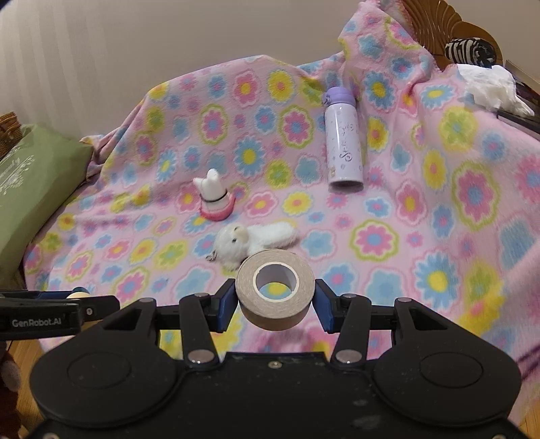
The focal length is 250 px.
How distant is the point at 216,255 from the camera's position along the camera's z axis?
35.5cm

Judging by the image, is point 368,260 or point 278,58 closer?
point 368,260

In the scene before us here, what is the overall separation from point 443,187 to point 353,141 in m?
0.19

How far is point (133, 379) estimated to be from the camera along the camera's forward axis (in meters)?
0.04

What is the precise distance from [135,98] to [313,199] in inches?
19.40

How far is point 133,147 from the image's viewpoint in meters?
0.49

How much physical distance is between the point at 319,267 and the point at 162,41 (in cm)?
56.6

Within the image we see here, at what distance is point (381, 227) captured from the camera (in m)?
0.33

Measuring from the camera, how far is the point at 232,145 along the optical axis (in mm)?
469

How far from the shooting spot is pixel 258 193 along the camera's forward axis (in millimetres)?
476

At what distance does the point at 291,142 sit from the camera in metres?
0.45

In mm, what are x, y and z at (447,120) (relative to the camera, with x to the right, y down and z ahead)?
(208, -125, 235)

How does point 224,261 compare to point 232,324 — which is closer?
point 232,324

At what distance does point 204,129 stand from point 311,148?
0.22 meters

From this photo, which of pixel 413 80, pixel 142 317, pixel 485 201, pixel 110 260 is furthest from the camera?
pixel 110 260

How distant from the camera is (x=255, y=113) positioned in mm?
447

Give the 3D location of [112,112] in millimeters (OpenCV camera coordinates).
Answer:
(-428, -291, 509)
